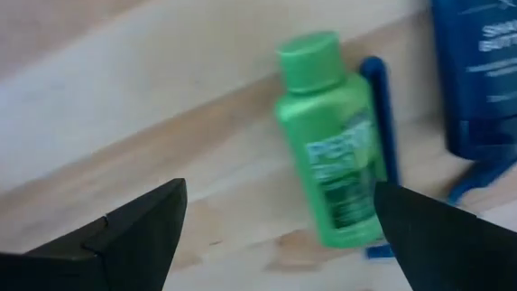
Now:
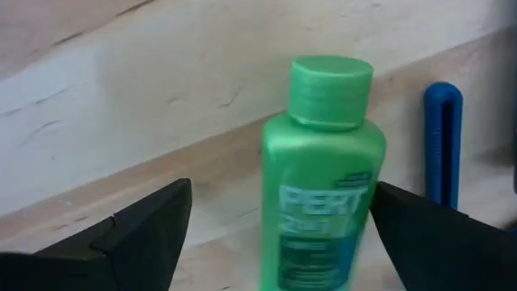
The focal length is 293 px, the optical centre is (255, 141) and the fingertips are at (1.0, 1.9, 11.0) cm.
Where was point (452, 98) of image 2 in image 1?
[382, 68]
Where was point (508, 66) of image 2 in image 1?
[424, 42]
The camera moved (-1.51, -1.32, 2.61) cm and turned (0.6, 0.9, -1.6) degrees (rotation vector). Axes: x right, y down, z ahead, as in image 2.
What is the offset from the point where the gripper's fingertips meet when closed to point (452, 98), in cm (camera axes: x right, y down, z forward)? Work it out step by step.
Same point in image 1: (382, 68)
Lens distortion: small
With the camera's turn undone = (382, 68) rotated by (-0.6, -0.9, 1.6) degrees = (378, 75)
Parallax in x = 378 - 452 = -74 px
Pixels from centre = 378 - 255 = 123 px
Depth = (focal length × move right - pixels from centre × move ahead) / parallax = (293 × (-1.51) - 123 × 2.61) / (-74) = (-442.43 - 321.03) / (-74) = -763.46 / (-74) = 10.3 cm
Right of the camera = (x - centre x) × depth / focal length = (452 - 255) × 10.3 / 293 = 6.9 cm
Down from the camera = (y - centre y) × depth / focal length = (98 - 141) × 10.3 / 293 = -1.5 cm
Offset = (right, down, depth) - fingertips = (6.9, -1.5, 10.3) - (1.0, 1.9, 11.0) = (5.9, -3.4, -0.7) cm
Between the fingers? no
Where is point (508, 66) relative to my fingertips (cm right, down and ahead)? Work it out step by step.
Same point in image 1: (424, 42)
Lens distortion: small
With the camera's turn undone = (424, 42) rotated by (-0.6, -0.9, 1.6) degrees = (420, 51)
Parallax in x = 420 - 508 = -88 px
Pixels from centre = 420 - 255 = 165 px
Depth = (focal length × move right - pixels from centre × move ahead) / parallax = (293 × (-1.51) - 165 × 2.61) / (-88) = (-442.43 - 430.65) / (-88) = -873.08 / (-88) = 9.9 cm
Right of the camera = (x - centre x) × depth / focal length = (508 - 255) × 9.9 / 293 = 8.5 cm
Down from the camera = (y - centre y) × depth / focal length = (66 - 141) × 9.9 / 293 = -2.5 cm
Offset = (right, down, depth) - fingertips = (8.5, -2.5, 9.9) - (1.0, 1.9, 11.0) = (7.5, -4.4, -1.1) cm
Between the fingers? no
